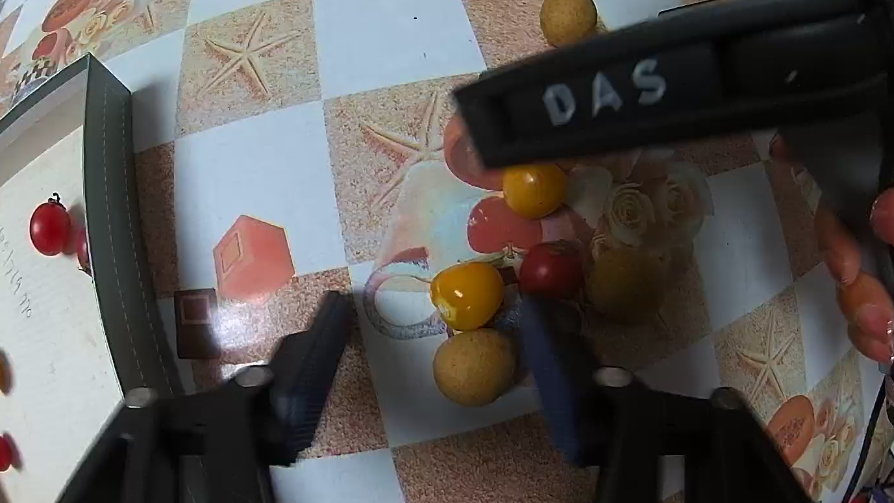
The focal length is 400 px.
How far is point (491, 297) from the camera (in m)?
0.115
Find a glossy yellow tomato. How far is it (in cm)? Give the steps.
Pixel: (467, 295)
Edge pixels: (436, 307), (503, 284)
Span in pixels = sqrt((503 - 436)**2 + (307 - 284)**2) = 71 px
Real span ~ 2.1 cm
Distance = focal length * real span / span in pixels = 400 * 2.1 / 71 = 11.8 cm
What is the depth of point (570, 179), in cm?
14.4
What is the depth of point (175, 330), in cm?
12.0
